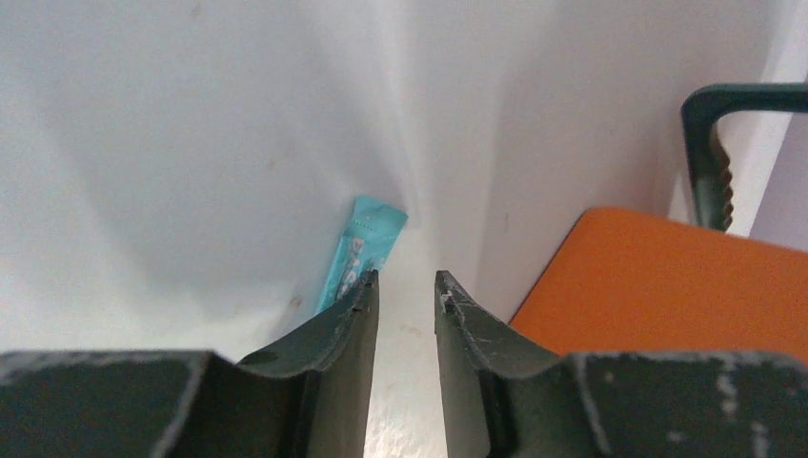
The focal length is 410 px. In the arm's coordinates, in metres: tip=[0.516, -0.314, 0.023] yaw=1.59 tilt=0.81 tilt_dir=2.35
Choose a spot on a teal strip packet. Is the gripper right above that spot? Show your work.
Teal strip packet: pixel (367, 243)
Going straight down, the gripper lands at: (388, 273)
Offset right in the image ~ -0.010 m
Offset up in the image ~ 0.015 m
Image right, in the arm's axes = (cos(yaw), sin(yaw)) = (cos(1.59), sin(1.59)) = (-0.019, 1.000)
Image up, in the arm's axes = (-sin(yaw), cos(yaw)) = (-1.000, -0.019)
Move = offset right * image right + offset up * image up = -0.010 * (-0.019, 1.000) + 0.015 * (-1.000, -0.019) = (-0.015, -0.010) m
Goal = tip + move = (0.516, -0.314) + (-0.015, -0.010) = (0.501, -0.324) m
Length of the move = sqrt((-0.015)**2 + (-0.010)**2) = 0.018 m
Lined up (within 0.02 m)? 0.018 < 0.02, so yes
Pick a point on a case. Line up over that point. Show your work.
Case: pixel (667, 277)
Going straight down, the gripper lands at: (388, 273)
Offset right in the image ~ 0.117 m
Offset up in the image ~ -0.016 m
Image right, in the arm's axes = (cos(yaw), sin(yaw)) = (cos(1.59), sin(1.59)) = (-0.019, 1.000)
Image up, in the arm's axes = (-sin(yaw), cos(yaw)) = (-1.000, -0.019)
Move = offset right * image right + offset up * image up = 0.117 * (-0.019, 1.000) + (-0.016) * (-1.000, -0.019) = (0.014, 0.117) m
Goal = tip + move = (0.516, -0.314) + (0.014, 0.117) = (0.530, -0.197) m
Length of the move = sqrt(0.014**2 + 0.117**2) = 0.118 m
Lined up to begin with (within 0.02 m)? 0.118 >= 0.02, so no
